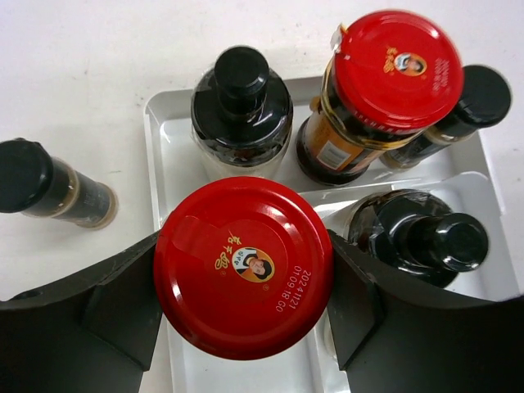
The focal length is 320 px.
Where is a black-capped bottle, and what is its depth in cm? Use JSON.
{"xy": [485, 102], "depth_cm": 19.0}
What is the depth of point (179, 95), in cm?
25.4
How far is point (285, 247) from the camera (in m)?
0.117
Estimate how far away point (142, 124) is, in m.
0.286
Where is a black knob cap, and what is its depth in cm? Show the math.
Location: (241, 67)
Endpoints: (237, 47), (248, 113)
Apparent span = √((248 - 237)² + (113 - 47)²) = 67 px
Physical span ≈ 3.1 cm
Depth = focal length · physical span / apparent span = 320 · 3.1 / 67 = 14.8 cm
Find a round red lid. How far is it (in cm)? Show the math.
Location: (244, 253)
Endpoints: (243, 177), (243, 359)
Apparent span = 359 - 177 = 182 px
Physical span ≈ 6.5 cm
Depth = focal length · physical span / apparent span = 320 · 6.5 / 182 = 11.4 cm
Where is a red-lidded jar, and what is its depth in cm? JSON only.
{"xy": [394, 77], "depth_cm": 15.4}
